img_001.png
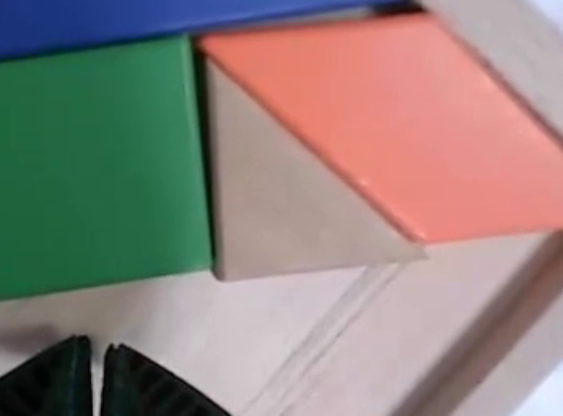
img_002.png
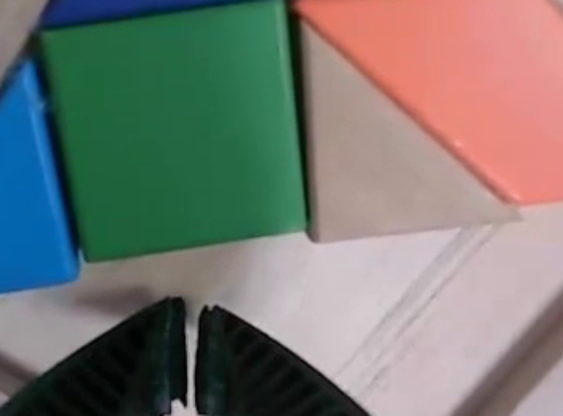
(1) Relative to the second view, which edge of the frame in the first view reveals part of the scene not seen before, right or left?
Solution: right
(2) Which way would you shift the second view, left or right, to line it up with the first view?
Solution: left
